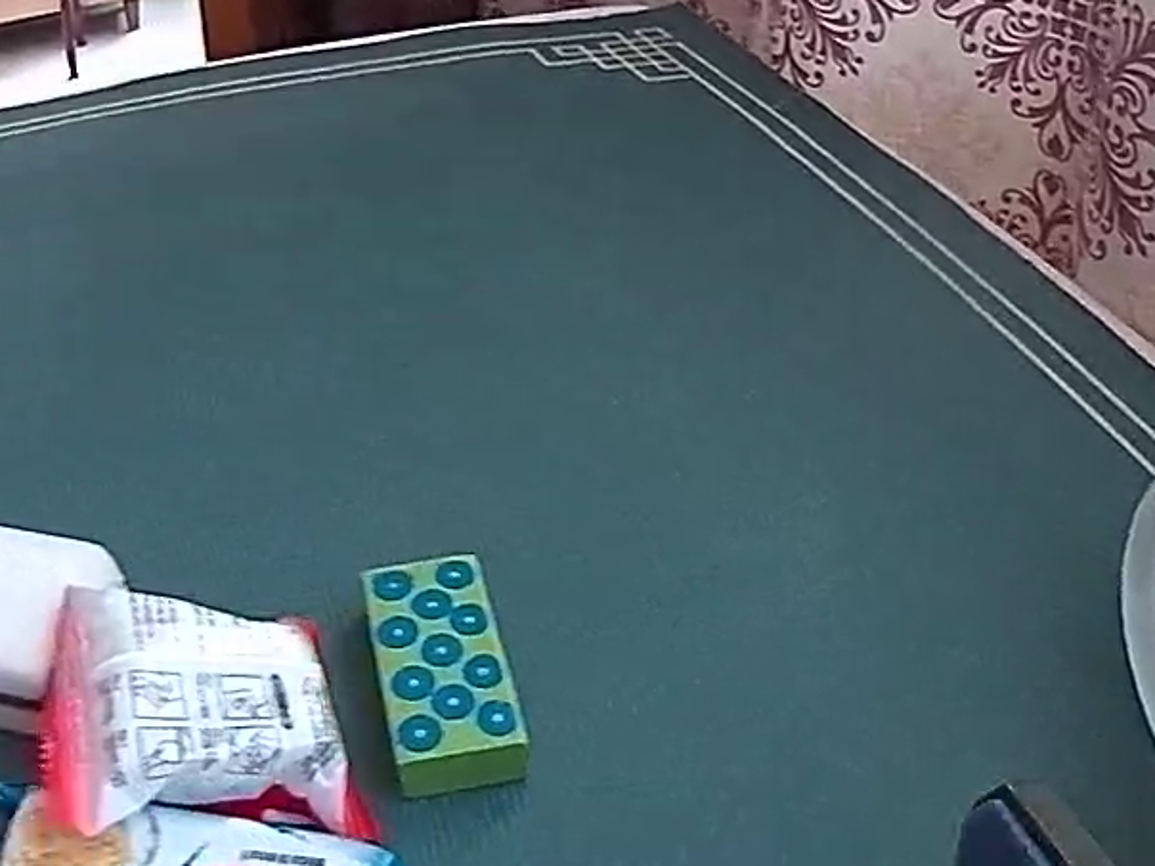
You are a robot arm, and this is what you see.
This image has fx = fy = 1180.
To crop away whatever lies beyond the red-edged printed packet at (171,700), on the side opposite the green dotted block at (436,649), which edge of the image would you trim, left or right? left
Which way should the red-edged printed packet at (171,700) slide to reach the farther side edge of the photo, right or left? right
